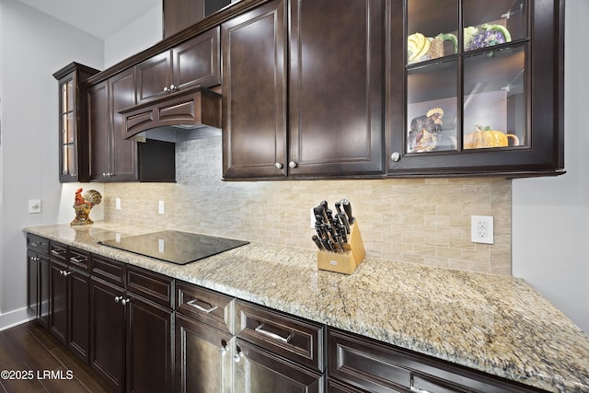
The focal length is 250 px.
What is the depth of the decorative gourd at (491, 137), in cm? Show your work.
Opposite edges: (464, 141), (518, 138)
Actual span ≈ 19.8 cm
Apparent span = √((518 − 464)² + (141 − 138)²) = 54 px
Depth = focal length × actual span / apparent span = 250 × 19.8 / 54 = 91.7 cm
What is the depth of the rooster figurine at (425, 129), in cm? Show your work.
Opposite edges: (431, 108), (423, 152)
Actual span ≈ 17.5 cm
Apparent span = √((431 − 423)² + (152 − 108)²) = 45 px
Depth = focal length × actual span / apparent span = 250 × 17.5 / 45 = 97.2 cm
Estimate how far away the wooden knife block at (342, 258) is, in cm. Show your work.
Opposite edges: (352, 224), (352, 274)
Actual span ≈ 23.8 cm
Apparent span = 274 − 224 = 50 px
Depth = focal length × actual span / apparent span = 250 × 23.8 / 50 = 119.0 cm
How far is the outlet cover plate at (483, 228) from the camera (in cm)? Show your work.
Opposite edges: (482, 215), (482, 243)
Actual span ≈ 13.2 cm
Apparent span = 243 − 215 = 28 px
Depth = focal length × actual span / apparent span = 250 × 13.2 / 28 = 117.9 cm
